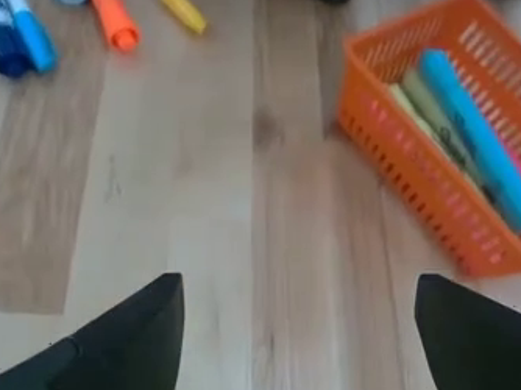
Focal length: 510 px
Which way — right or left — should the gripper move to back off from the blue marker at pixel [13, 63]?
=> right
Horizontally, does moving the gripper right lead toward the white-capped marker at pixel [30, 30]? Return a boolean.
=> false
